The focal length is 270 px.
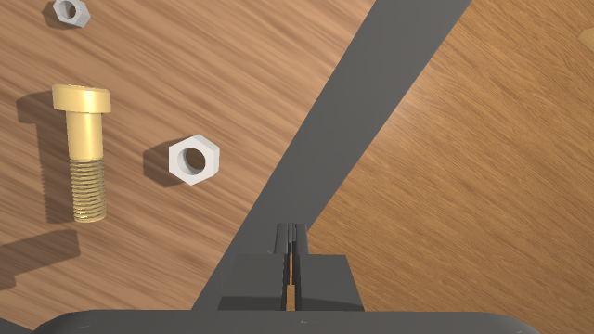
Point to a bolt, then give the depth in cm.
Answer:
(84, 146), 18.3 cm

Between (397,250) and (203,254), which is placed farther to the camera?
(397,250)

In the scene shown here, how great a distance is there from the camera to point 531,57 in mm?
1098

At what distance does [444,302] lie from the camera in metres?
1.37

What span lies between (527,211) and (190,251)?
1.58 metres

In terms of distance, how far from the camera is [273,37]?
19.3 cm

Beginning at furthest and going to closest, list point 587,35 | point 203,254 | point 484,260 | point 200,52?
1. point 484,260
2. point 587,35
3. point 203,254
4. point 200,52

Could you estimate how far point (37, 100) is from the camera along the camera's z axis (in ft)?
0.65

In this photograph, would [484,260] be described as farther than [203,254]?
Yes

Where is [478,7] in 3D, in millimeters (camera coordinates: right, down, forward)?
(714, -627, 1046)

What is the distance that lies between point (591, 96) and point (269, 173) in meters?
1.62

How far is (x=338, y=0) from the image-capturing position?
189mm

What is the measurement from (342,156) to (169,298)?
0.660ft

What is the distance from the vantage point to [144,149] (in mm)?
209

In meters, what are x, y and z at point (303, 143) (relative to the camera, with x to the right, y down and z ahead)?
(0.005, -0.019, 0.213)

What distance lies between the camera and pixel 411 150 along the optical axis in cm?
117.3

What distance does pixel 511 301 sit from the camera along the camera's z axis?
54.51 inches

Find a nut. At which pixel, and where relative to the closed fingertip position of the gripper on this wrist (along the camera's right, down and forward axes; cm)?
(183,165), offset (-8.4, -3.5, 8.4)

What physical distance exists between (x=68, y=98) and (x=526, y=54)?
1491 millimetres
